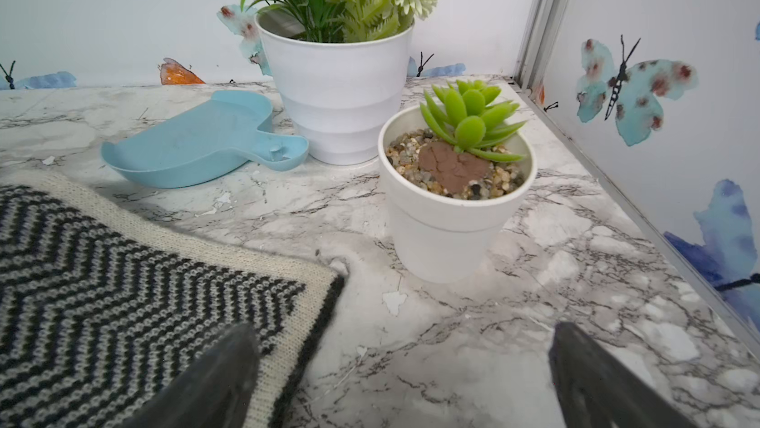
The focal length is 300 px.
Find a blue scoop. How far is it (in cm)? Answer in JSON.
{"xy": [199, 145], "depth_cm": 29.4}
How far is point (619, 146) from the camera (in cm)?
35.4
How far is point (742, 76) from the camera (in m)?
0.243
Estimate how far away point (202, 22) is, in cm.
39.8
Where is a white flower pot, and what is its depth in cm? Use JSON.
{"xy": [444, 230], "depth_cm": 16.1}
